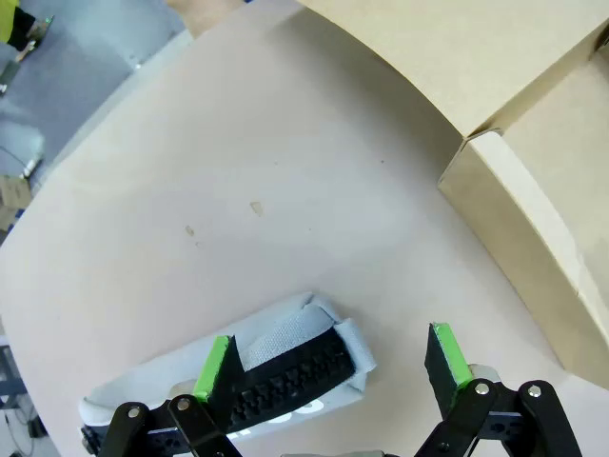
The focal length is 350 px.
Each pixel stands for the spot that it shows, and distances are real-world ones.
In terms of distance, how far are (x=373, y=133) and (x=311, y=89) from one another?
0.212ft

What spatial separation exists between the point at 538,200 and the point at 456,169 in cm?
5.6

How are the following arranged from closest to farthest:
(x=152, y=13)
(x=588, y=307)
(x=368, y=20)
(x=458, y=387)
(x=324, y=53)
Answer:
(x=458, y=387)
(x=588, y=307)
(x=368, y=20)
(x=324, y=53)
(x=152, y=13)

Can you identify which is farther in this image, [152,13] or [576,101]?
[152,13]

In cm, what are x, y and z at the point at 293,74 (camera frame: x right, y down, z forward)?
(-0.9, -13.4, 27.1)

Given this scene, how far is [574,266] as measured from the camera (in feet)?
0.442

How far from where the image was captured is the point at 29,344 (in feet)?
0.957

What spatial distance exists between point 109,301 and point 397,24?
313 millimetres

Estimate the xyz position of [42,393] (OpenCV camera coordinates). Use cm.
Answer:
(-30.0, 18.3, 28.1)

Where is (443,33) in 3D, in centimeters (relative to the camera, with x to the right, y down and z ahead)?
(8.1, -11.6, 16.6)

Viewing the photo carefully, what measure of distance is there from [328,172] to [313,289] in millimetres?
86

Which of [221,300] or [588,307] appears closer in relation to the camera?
[588,307]

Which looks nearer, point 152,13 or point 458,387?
point 458,387

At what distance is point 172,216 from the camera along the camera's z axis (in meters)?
0.273

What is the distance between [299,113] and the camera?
0.264 m

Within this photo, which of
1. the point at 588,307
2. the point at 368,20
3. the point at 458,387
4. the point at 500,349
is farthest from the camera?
the point at 500,349

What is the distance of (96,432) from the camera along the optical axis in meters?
0.177

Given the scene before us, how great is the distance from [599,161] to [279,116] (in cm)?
27.7

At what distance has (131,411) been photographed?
0.272ft

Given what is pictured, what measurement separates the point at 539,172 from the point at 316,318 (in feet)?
0.664

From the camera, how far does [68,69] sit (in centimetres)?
157.3

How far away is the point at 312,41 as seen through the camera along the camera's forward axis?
27.2 centimetres

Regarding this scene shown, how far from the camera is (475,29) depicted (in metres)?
0.162
